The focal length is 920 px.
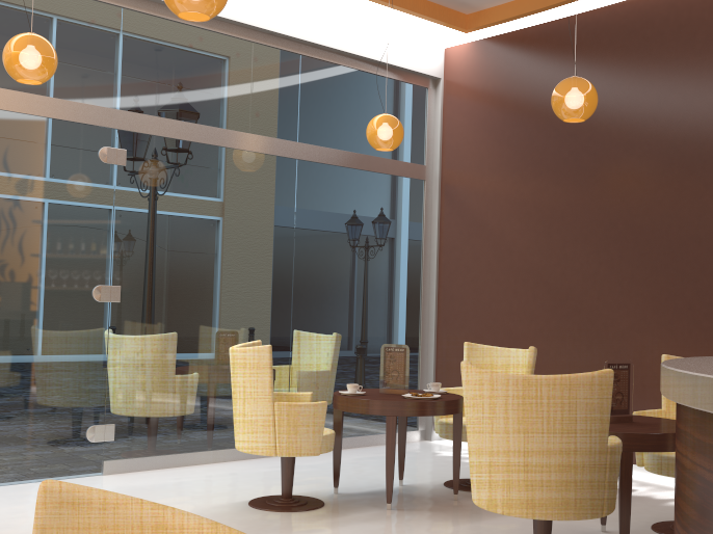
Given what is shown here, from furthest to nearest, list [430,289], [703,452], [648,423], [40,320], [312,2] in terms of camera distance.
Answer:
[430,289], [312,2], [40,320], [648,423], [703,452]

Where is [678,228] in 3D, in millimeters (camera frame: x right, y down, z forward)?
(2424, -294, 6851)

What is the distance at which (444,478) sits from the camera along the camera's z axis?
6.85 m

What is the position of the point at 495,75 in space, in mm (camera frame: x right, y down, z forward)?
(1277, -1764, 8434)

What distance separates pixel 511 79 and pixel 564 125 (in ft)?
2.57

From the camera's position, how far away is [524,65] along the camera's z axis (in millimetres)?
8180

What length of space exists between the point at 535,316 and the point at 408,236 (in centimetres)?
150

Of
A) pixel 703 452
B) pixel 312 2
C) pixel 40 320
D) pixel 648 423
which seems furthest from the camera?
pixel 312 2

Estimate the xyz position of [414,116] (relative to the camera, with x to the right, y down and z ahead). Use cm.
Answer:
(55, -143, 879)

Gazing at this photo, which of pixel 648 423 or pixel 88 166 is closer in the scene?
pixel 648 423

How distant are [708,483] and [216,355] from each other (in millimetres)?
5209

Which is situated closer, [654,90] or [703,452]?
[703,452]

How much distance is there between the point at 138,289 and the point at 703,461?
5030 mm

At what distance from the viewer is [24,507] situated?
5.60 meters

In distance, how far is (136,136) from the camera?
689 centimetres

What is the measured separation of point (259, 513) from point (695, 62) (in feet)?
14.8

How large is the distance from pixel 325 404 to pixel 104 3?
11.1 feet

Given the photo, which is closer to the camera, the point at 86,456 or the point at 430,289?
the point at 86,456

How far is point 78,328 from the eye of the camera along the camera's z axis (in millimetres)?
6577

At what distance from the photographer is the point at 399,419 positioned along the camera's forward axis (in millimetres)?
6545

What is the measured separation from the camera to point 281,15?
7662 mm

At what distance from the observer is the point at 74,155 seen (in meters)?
6.57

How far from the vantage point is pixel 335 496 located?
6128 millimetres
